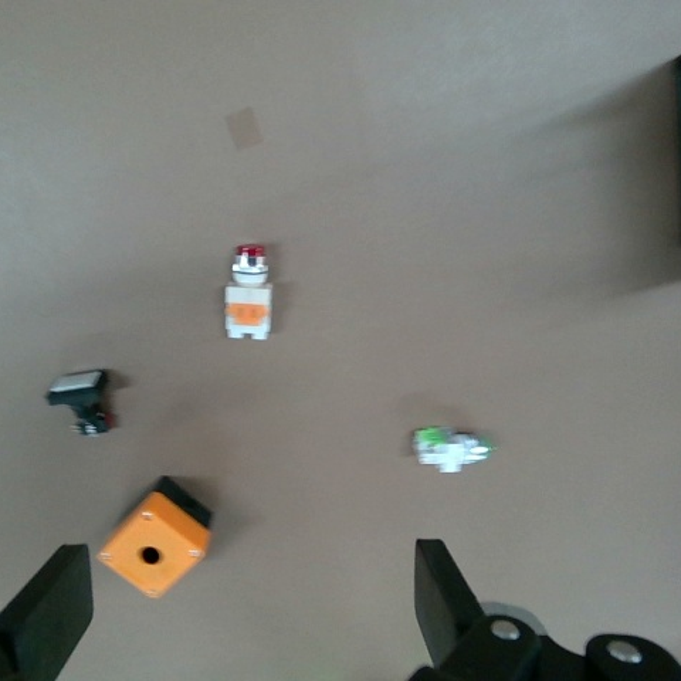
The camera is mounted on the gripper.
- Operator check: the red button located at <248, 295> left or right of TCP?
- My answer: left.
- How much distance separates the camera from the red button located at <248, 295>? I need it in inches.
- Estimated at 18.8 inches.
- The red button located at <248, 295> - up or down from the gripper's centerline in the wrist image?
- Up, in the image.
